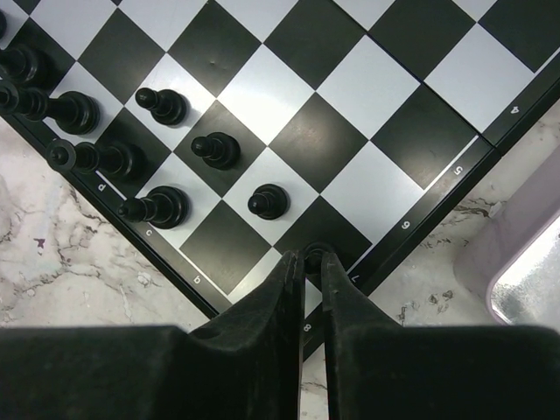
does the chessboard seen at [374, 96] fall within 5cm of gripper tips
No
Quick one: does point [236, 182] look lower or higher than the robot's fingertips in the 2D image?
Higher
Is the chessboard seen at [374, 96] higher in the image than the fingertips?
Yes
